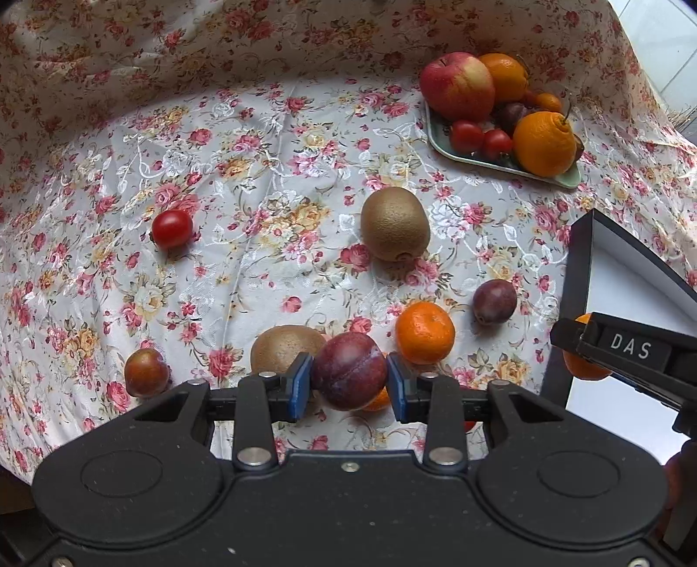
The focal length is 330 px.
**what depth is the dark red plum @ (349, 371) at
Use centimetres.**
Maybe 12.9 cm.

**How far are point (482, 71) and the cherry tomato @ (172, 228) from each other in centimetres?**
Close to 30.4 cm.

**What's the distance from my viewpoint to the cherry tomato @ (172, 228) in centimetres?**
I'd say 22.8 cm.

